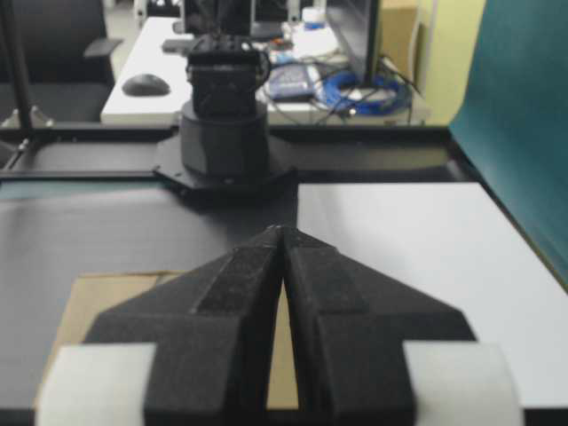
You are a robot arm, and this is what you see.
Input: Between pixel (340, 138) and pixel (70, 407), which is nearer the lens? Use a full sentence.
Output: From the camera's viewpoint, the closer of pixel (70, 407) and pixel (340, 138) is pixel (70, 407).
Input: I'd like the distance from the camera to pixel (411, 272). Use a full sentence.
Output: The depth at pixel (411, 272) is 25.9 inches.
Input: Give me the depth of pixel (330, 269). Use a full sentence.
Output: The distance from the camera to pixel (330, 269) comes out to 4.5 inches.
